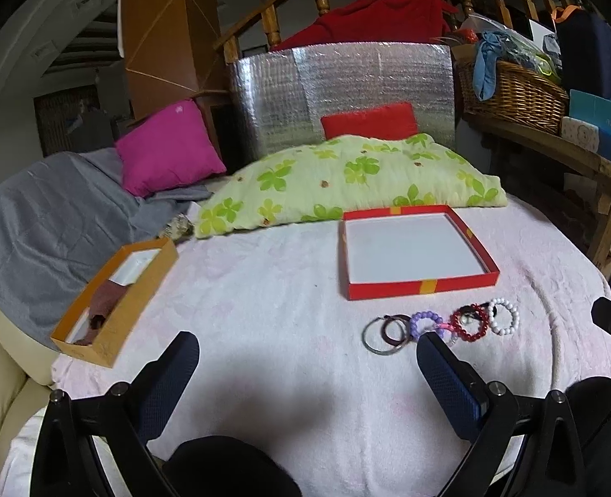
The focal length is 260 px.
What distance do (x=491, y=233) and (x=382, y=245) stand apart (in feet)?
0.938

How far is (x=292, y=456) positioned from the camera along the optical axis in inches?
8.21

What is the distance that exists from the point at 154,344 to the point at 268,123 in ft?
3.472

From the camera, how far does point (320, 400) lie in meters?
0.264

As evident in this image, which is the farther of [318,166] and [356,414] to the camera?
[318,166]

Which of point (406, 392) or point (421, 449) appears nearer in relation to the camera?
point (421, 449)

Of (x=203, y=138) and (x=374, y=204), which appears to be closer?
(x=374, y=204)

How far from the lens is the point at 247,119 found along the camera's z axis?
1.094 meters

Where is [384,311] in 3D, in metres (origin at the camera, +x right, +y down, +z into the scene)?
(0.118, 0.094, 0.363)

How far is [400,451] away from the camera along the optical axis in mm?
192

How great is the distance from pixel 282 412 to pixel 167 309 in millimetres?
317

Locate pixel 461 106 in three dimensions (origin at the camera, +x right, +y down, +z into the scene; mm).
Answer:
(701, -655, 876)

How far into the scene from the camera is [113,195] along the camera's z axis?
2.170 ft

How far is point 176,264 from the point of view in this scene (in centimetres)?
59.2

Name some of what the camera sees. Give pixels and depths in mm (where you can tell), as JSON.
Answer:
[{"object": "orange box", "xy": [114, 300], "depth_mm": 408}, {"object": "silver ring", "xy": [384, 335]}, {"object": "shallow red box", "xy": [421, 285], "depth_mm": 363}, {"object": "green flowered pillow", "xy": [348, 182], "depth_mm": 622}]

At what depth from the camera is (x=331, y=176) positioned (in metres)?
0.633

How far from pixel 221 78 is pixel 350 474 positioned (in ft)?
4.640

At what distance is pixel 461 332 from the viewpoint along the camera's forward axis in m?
0.292
